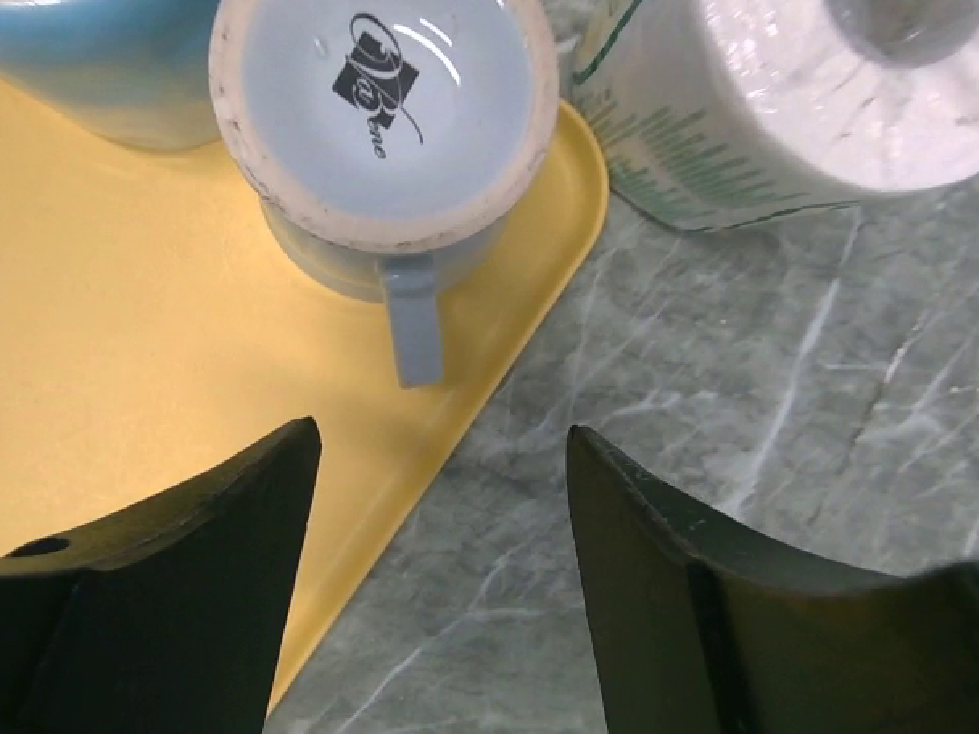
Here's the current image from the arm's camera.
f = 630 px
Question: which way sideways does the yellow tray at (140, 332) need to go in the picture to line up with the gripper? Format: JSON
Answer: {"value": "right"}

Question: Can you tell whether the mug at (384, 100) is farther from the camera or closer to it than the yellow tray at (140, 332)? Format: JSON
Answer: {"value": "closer"}

Question: Would the fingertips move past the handle at (409, 277) with the gripper advancing 1.4 centimeters? Format: JSON
Answer: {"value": false}

Question: To place the yellow tray at (140, 332) at the handle at (409, 277), which direction across the image would it travel, left or right? Format: JSON
Answer: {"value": "right"}

Question: State whether the fingertips appear to the right or left of the mug at (384, 100) in the image. Format: JSON
Answer: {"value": "right"}

Question: With the handle at (409, 277) as the fixed target, is the mug at (384, 100) moved down or up in the image? Format: JSON
Answer: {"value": "down"}

Question: On screen, is the mug at (384, 100) positioned down or up compared with the yellow tray at (140, 332)? Format: JSON
Answer: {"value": "up"}

